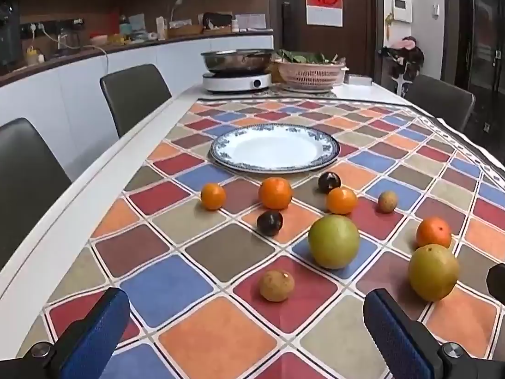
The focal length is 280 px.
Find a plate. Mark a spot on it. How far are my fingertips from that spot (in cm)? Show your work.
Where the fingertips would meet: at (246, 283), depth ≈ 13.1 cm
Plate: at (266, 147), depth ≈ 49.2 cm
Forward = object depth - fingertip depth = 49.2 - 13.1 = 36.1 cm
Right of the fingertips ≈ 3.6 cm
Down from the fingertips ≈ -14.5 cm
Distance = sqrt(forward^2 + right^2 + down^2) = sqrt(36.1^2 + 3.6^2 + (-14.5)^2) = 39.1 cm
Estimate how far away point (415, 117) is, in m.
0.686
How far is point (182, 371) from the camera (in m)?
0.176
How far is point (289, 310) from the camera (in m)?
0.218
